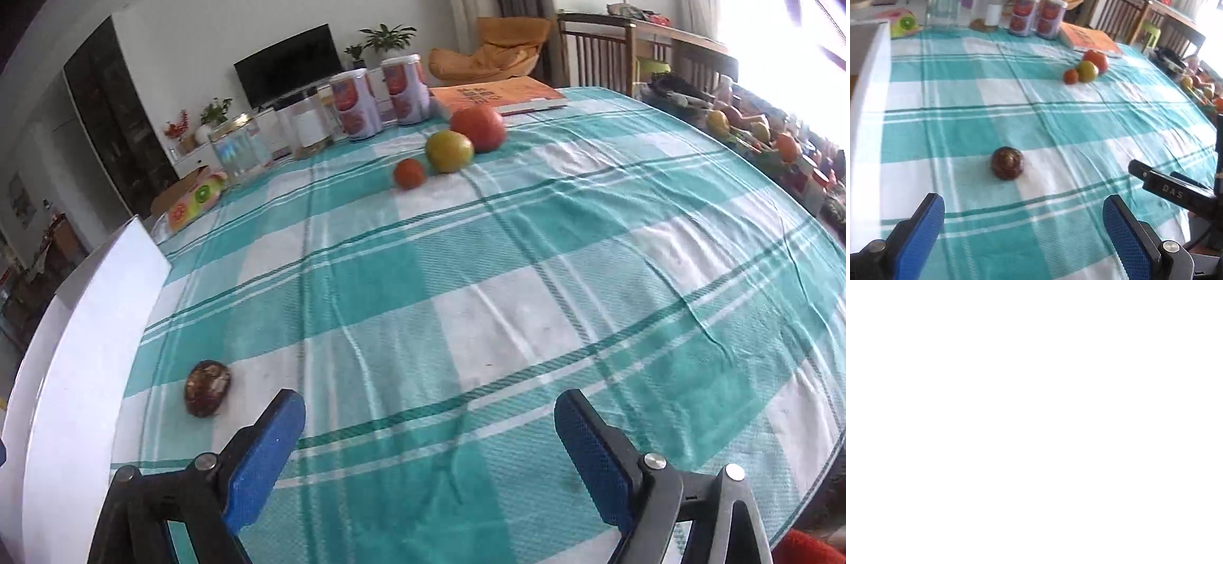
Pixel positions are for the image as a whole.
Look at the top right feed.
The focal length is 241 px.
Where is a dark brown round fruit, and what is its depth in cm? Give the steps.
Pixel: (1008, 163)
Edges: (1007, 146), (1007, 180)
Size in pixels = 180 - 146 = 34 px
Physical size ≈ 4.2 cm
Distance from the camera = focal length × physical size / size in pixels = 241 × 4.2 / 34 = 29.8 cm
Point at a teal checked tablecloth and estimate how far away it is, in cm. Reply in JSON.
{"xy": [1064, 116], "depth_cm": 41.1}
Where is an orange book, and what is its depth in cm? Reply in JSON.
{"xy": [1090, 39], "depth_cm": 69.3}
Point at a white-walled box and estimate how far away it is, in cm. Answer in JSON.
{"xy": [858, 116], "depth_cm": 17.5}
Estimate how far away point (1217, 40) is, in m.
2.19
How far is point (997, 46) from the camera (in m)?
0.54
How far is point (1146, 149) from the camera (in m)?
0.41
